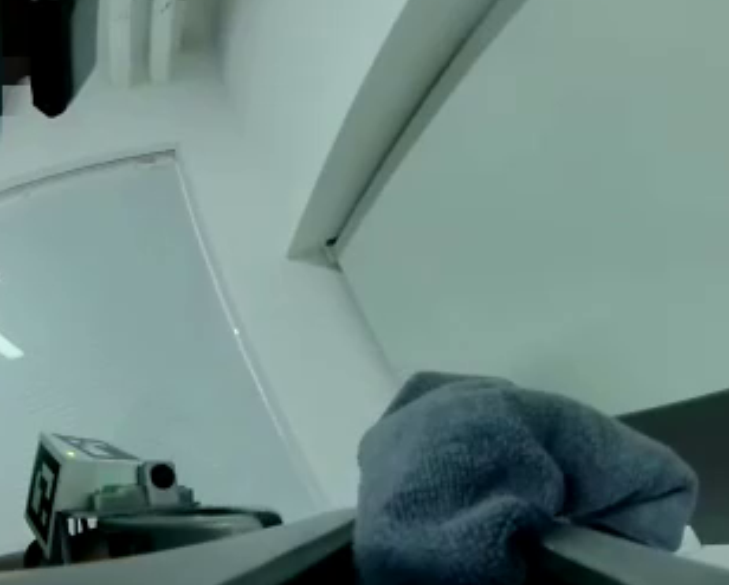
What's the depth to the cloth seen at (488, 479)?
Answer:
7.6 centimeters
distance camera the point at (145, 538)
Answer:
15.4 centimeters
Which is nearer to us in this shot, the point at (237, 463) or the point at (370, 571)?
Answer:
the point at (370, 571)
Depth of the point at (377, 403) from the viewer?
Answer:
110.2 centimeters
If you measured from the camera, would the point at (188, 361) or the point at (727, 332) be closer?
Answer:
the point at (727, 332)
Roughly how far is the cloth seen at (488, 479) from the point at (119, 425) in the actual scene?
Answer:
116.5 centimeters
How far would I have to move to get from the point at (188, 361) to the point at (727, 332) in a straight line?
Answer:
127.3 centimeters
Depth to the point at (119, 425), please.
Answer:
91.9 centimeters
